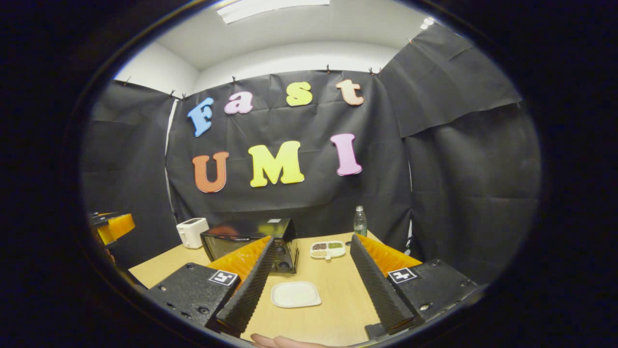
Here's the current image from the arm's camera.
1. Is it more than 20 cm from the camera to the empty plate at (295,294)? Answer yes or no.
yes
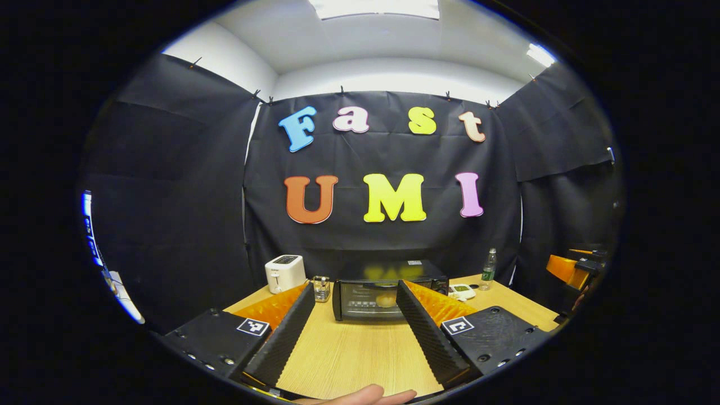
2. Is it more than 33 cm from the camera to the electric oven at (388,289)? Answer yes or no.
yes
